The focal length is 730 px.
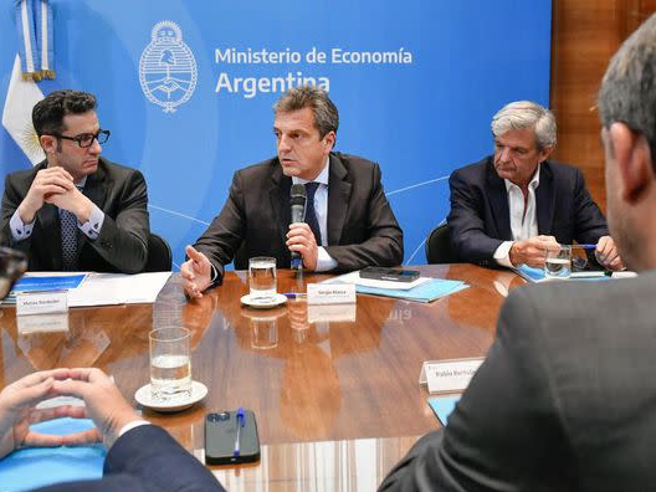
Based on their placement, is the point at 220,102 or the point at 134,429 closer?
the point at 134,429

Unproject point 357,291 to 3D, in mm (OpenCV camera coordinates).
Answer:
(103, 162, 2642)

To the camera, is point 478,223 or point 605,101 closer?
point 605,101

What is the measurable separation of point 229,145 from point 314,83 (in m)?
0.66

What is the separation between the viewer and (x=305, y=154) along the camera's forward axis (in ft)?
11.1

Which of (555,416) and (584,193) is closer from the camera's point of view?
(555,416)

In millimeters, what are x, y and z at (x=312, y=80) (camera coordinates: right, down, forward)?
(-98, -1040, 4563)

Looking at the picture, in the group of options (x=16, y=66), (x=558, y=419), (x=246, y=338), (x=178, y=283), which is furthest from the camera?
(x=16, y=66)

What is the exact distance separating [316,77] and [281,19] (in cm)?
42

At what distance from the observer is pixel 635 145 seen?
3.49ft

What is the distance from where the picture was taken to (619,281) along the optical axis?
35.4 inches

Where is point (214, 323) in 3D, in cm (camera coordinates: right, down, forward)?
(-35, 24, 226)

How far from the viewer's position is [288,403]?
5.32 ft

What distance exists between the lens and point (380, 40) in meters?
4.61

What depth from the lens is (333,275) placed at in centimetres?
294

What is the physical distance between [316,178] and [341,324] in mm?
1398

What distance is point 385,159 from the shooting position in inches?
186

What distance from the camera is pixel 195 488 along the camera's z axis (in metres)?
1.04

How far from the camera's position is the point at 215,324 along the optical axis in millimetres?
2248

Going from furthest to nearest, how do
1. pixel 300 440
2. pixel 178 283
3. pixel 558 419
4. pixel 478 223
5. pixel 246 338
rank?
pixel 478 223 → pixel 178 283 → pixel 246 338 → pixel 300 440 → pixel 558 419

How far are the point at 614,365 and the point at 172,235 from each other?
13.2 feet

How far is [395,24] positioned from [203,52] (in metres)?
1.22

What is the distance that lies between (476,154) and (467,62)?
23.2 inches
